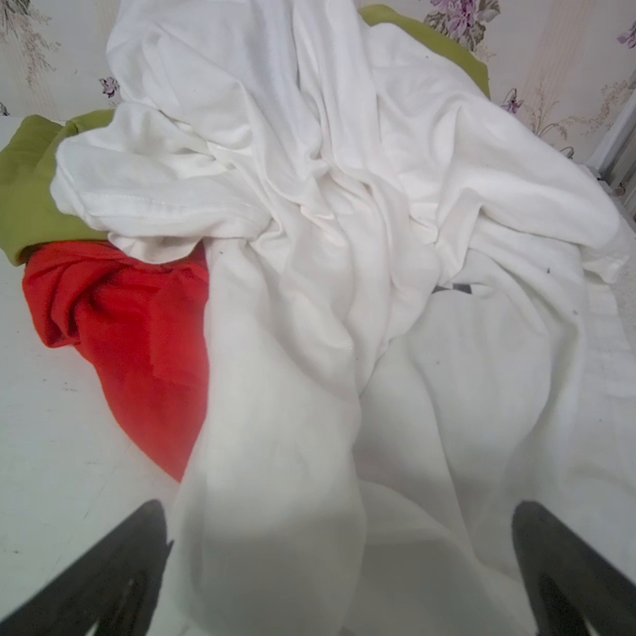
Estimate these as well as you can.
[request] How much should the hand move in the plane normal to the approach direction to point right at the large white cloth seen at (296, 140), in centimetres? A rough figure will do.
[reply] Left: 2 centimetres, up: 8 centimetres.
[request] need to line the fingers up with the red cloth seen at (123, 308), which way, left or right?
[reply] Left.
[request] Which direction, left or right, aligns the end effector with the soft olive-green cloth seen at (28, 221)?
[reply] Left.
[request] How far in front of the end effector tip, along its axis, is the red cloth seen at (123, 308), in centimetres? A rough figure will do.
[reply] About 12 centimetres.
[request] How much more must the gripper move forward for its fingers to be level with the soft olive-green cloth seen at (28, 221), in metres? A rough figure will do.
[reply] About 0.14 metres.
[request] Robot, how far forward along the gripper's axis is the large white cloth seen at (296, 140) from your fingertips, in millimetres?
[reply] About 156 millimetres.
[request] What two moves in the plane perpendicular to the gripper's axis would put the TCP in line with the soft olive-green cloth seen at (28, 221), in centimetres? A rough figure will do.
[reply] Left: 17 centimetres, up: 4 centimetres.
